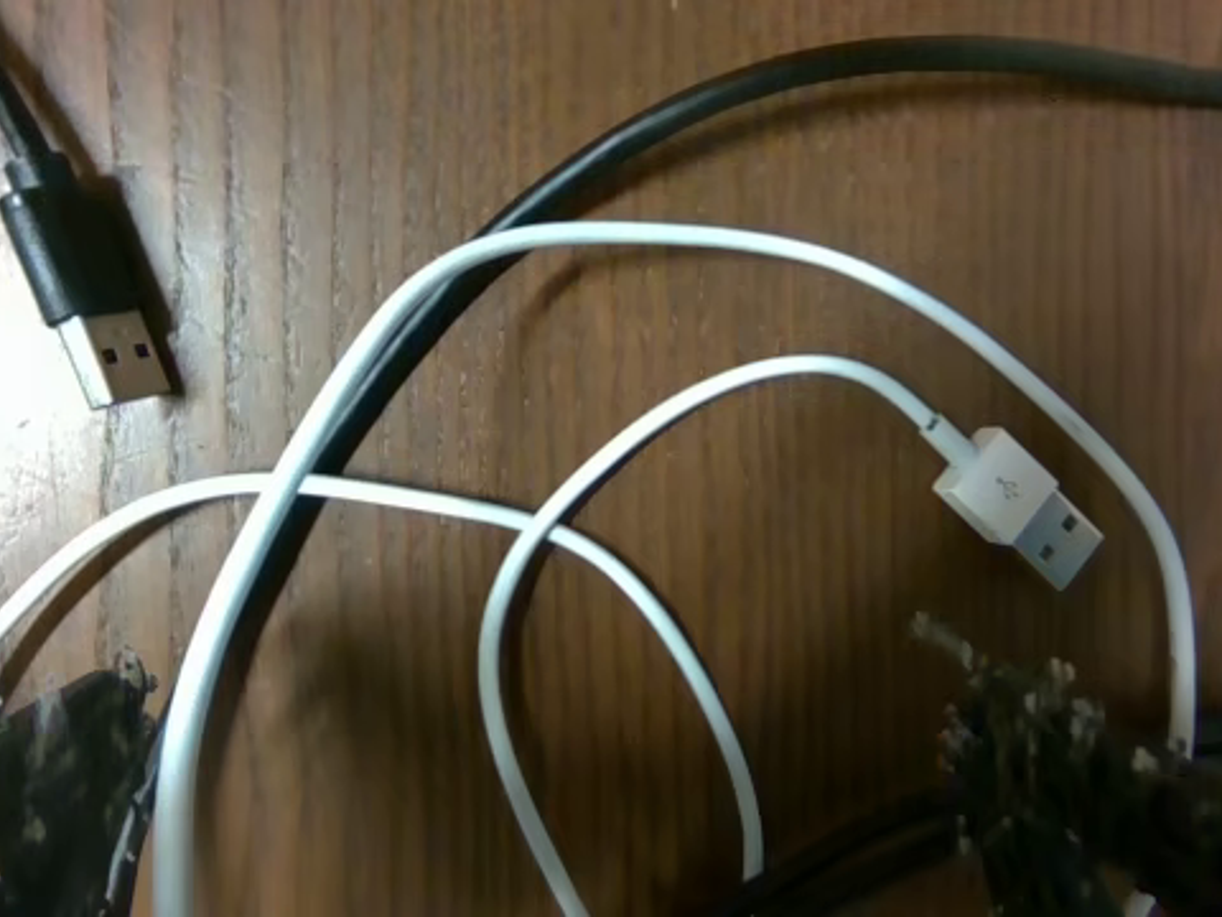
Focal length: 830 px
Is the white plug more than 3 cm wide, edge to edge?
(A) No
(B) Yes
(A)
What distance separates the white plug from the camera?
(A) 27.7 cm
(B) 12.9 cm
(B)
